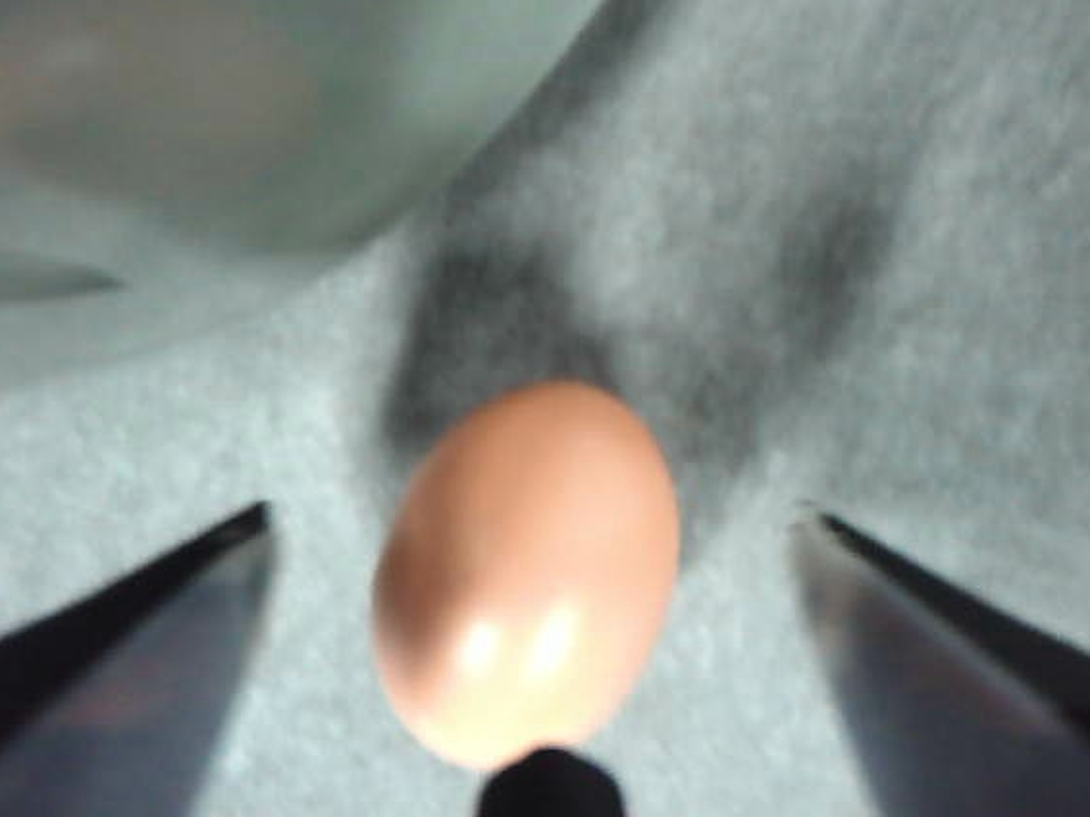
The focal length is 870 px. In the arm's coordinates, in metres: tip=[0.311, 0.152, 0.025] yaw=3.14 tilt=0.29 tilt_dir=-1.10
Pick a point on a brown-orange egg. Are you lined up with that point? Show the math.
Brown-orange egg: at (528, 571)
Where the gripper would land: (532, 519)
Error right in the image ≈ 0.002 m
Error up in the image ≈ -0.001 m
Image right, in the arm's axes = (cos(yaw), sin(yaw)) = (cos(3.14), sin(3.14)) = (-1.000, 0.002)
Image up, in the arm's axes = (-sin(yaw), cos(yaw)) = (-0.002, -1.000)
Move = error right * image right + error up * image up = 0.002 * (-1.000, 0.002) + (-0.001) * (-0.002, -1.000) = (-0.002, 0.001) m
New position = tip + move = (0.311, 0.152) + (-0.002, 0.001) = (0.309, 0.153) m
Distance to move = sqrt((-0.002)^2 + 0.001^2) = 0.002 m
Lined up (within 0.02 m)? 0.002 < 0.02, so yes
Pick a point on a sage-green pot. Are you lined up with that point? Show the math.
Sage-green pot: at (251, 66)
Where the gripper would land: (532, 519)
Error right in the image ≈ -0.008 m
Error up in the image ≈ 0.052 m
Image right, in the arm's axes = (cos(yaw), sin(yaw)) = (cos(3.14), sin(3.14)) = (-1.000, 0.002)
Image up, in the arm's axes = (-sin(yaw), cos(yaw)) = (-0.002, -1.000)
Move = error right * image right + error up * image up = -0.008 * (-1.000, 0.002) + 0.052 * (-0.002, -1.000) = (0.008, -0.052) m
New position = tip + move = (0.311, 0.152) + (0.008, -0.052) = (0.319, 0.100) m
Distance to move = sqrt(0.008^2 + (-0.052)^2) = 0.053 m
Lined up (within 0.02 m)? 0.053 >= 0.02, so no
